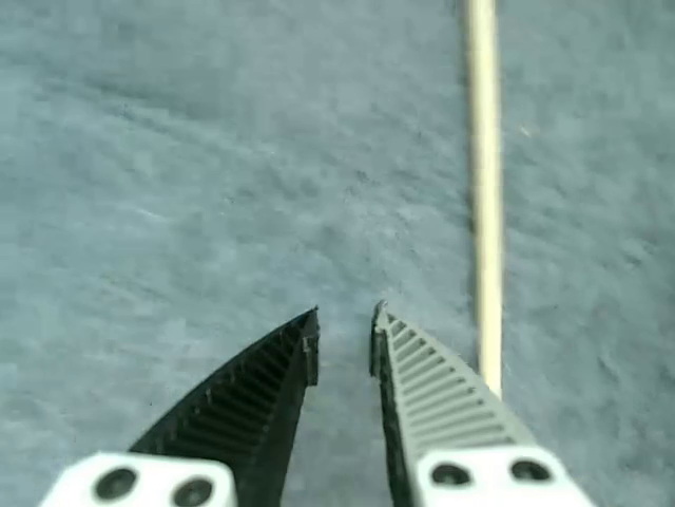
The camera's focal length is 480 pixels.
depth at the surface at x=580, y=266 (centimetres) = 12.8
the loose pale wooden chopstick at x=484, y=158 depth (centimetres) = 12.5
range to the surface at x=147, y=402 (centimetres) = 13.6
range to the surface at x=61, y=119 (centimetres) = 12.8
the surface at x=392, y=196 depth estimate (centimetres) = 12.7
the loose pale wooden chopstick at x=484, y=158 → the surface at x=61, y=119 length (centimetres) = 11.3
